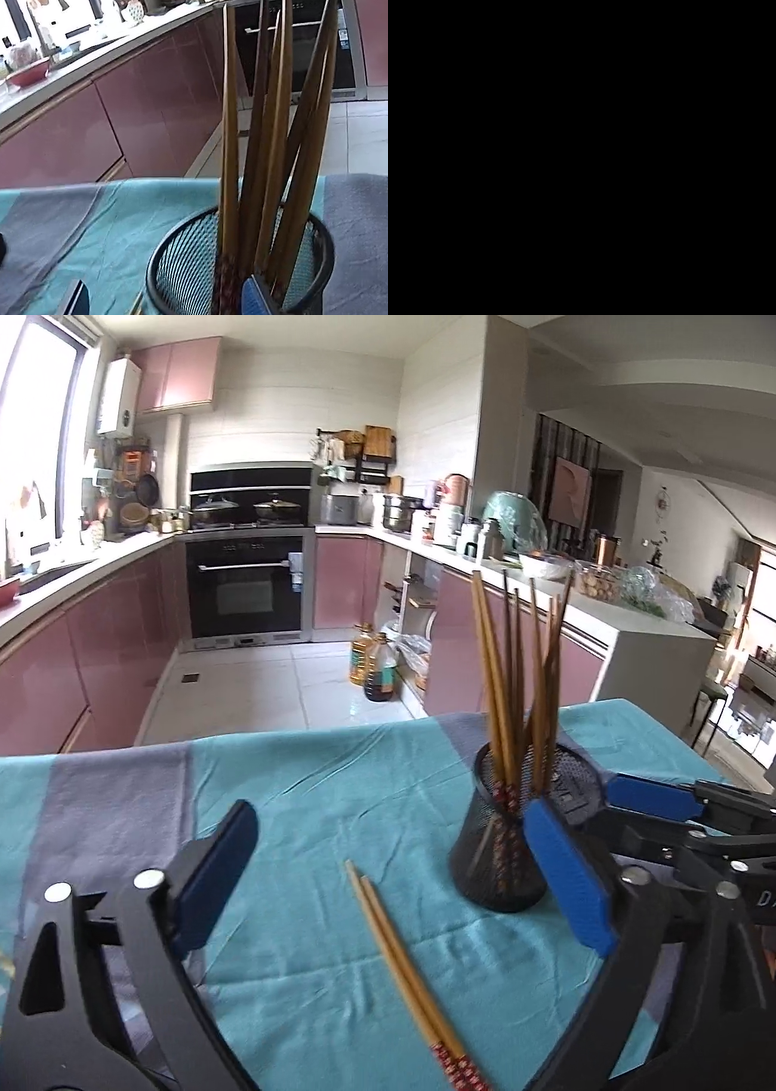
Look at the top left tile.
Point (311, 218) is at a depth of 0.17 m.
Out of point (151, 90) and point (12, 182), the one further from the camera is point (151, 90).
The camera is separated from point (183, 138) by 1.78 m.
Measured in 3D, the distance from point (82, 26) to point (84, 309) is 2.24 m.
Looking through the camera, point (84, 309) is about 0.11 m away.
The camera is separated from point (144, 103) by 1.47 m.
